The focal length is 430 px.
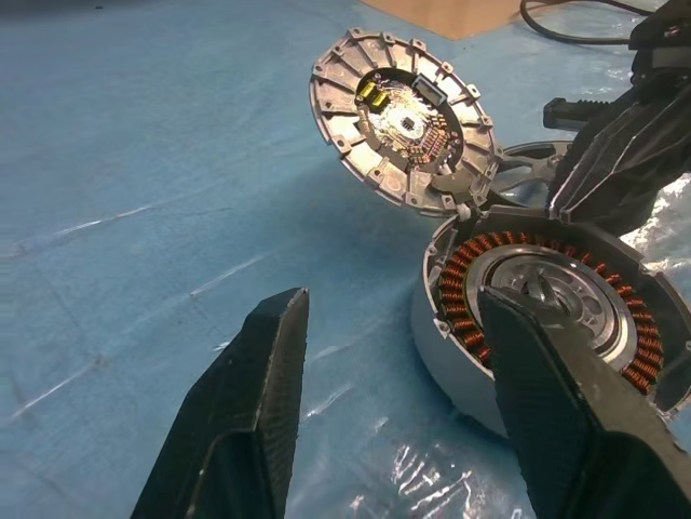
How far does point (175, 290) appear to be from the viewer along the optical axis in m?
0.172

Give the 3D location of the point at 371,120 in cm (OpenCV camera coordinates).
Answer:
(0.9, -5.9, 17.7)

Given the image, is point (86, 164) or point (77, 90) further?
point (77, 90)

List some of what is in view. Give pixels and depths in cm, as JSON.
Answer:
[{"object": "spoked rotor", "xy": [530, 174], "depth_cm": 20.5}]

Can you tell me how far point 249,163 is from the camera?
0.776ft

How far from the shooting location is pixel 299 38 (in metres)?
0.373

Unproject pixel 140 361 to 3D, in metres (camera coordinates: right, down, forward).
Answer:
(-0.074, 0.035, 0.149)

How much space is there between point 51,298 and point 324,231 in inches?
4.55

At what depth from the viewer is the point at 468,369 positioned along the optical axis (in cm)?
12.7

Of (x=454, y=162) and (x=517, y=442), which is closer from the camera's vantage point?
(x=517, y=442)

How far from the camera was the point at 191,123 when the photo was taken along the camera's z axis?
25.8cm

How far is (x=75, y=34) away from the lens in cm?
32.9

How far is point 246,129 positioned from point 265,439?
23.0 centimetres

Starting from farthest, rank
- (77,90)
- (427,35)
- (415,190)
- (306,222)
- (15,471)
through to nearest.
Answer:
(427,35) > (77,90) > (306,222) > (415,190) > (15,471)

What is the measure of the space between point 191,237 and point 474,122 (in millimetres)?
139

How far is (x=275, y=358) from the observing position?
0.074 metres

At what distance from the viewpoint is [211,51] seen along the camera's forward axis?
0.334m

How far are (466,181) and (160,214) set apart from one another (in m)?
0.142
